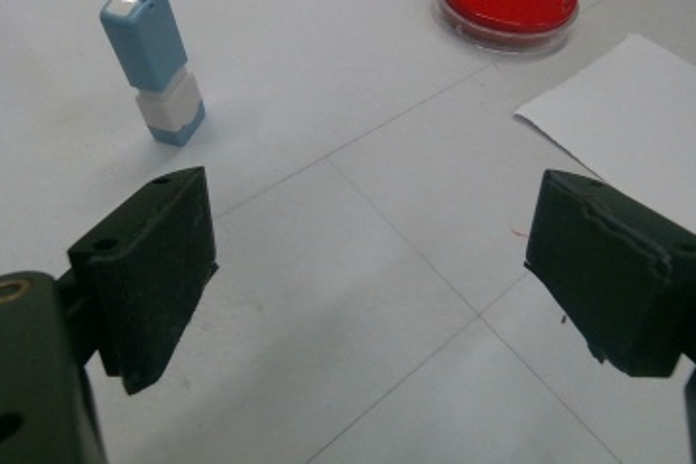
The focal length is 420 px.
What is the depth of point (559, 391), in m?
0.136
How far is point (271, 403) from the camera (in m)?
0.132
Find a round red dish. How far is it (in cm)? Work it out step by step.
Location: (507, 24)
Opposite edges: (449, 26), (569, 26)
Size in pixels = 569 − 449 = 120 px
True size ≈ 6.3 cm
Distance from the camera = focal length × true size ÷ size in pixels = 420 × 6.3 ÷ 120 = 22.1 cm
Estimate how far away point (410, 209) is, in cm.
17.2
